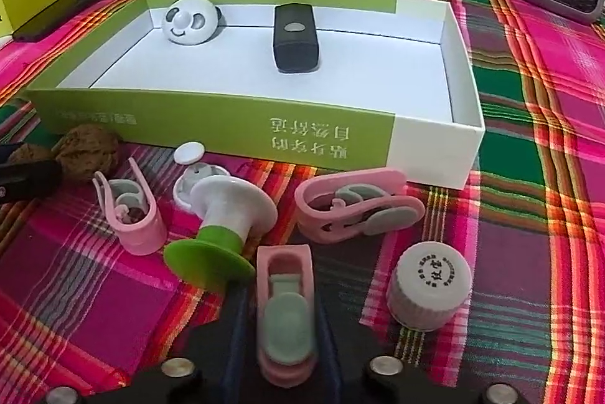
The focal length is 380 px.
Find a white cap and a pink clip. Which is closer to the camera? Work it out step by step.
White cap: pixel (432, 278), depth ≈ 11.5 cm
Pink clip: pixel (325, 219), depth ≈ 13.7 cm
Compare the depths: 11.5 < 13.7
Answer: white cap
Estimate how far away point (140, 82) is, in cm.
23.9
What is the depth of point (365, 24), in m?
0.251
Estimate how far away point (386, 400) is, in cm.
6.9
